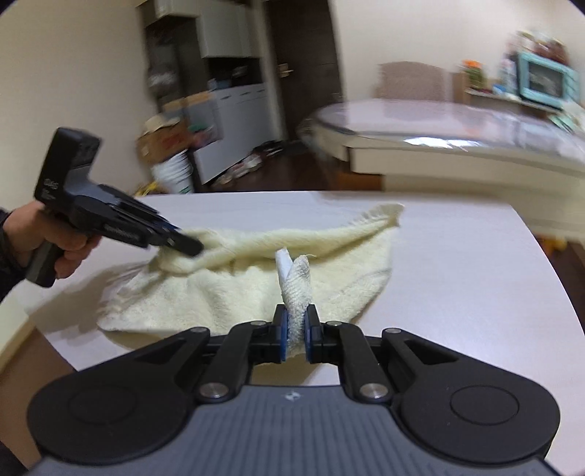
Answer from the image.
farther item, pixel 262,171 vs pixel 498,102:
pixel 262,171
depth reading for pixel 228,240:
10.7in
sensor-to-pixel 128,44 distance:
57.2in
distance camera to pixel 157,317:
8.4in
